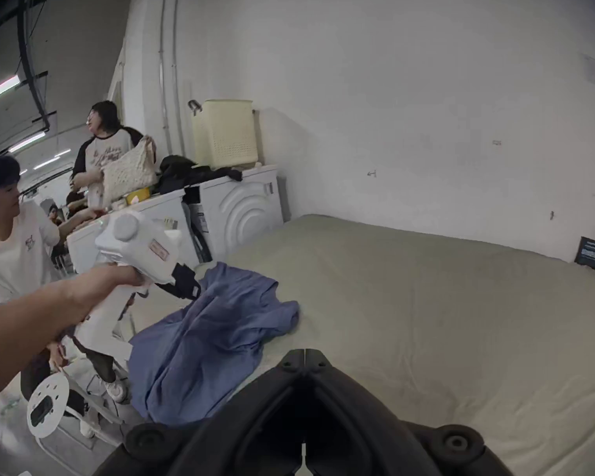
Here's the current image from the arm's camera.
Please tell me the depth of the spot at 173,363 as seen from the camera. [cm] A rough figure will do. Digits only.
42
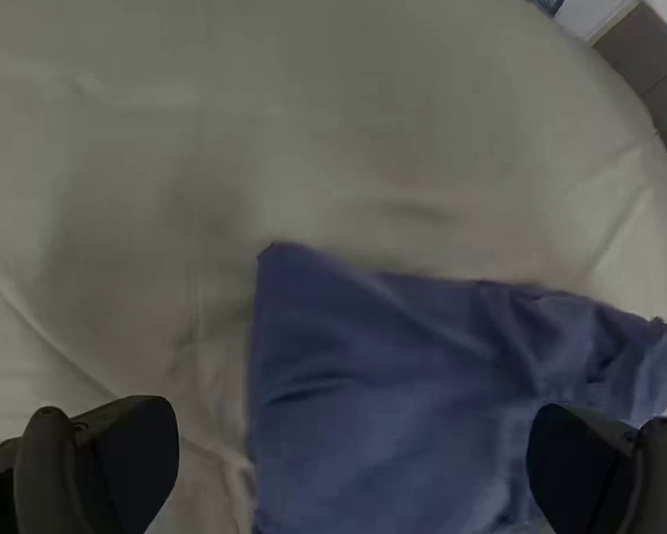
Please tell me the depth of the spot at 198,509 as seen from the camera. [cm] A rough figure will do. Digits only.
12
